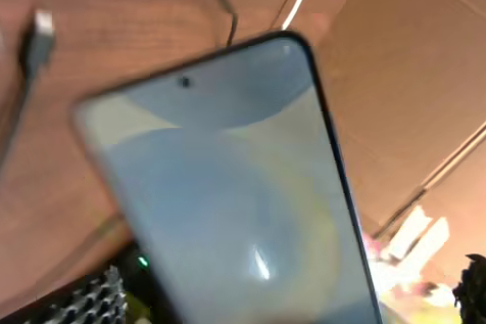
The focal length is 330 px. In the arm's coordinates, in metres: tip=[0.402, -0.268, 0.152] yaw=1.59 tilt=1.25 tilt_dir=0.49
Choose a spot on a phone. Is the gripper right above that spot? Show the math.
Phone: pixel (209, 135)
Going straight down, the gripper lands at: (106, 150)
Gap right in the picture ≈ 0.023 m
Gap up in the picture ≈ -0.003 m
Picture right, in the arm's axes = (cos(yaw), sin(yaw)) = (cos(1.59), sin(1.59)) = (-0.019, 1.000)
Picture up, in the arm's axes = (-sin(yaw), cos(yaw)) = (-1.000, -0.019)
Move = gap right * picture right + gap up * picture up = 0.023 * (-0.019, 1.000) + (-0.003) * (-1.000, -0.019) = (0.003, 0.023) m
New position = tip + move = (0.402, -0.268) + (0.003, 0.023) = (0.405, -0.245) m
Length of the move = sqrt(0.003^2 + 0.023^2) = 0.023 m
Lined up (within 0.02 m)? 0.023 >= 0.02, so no
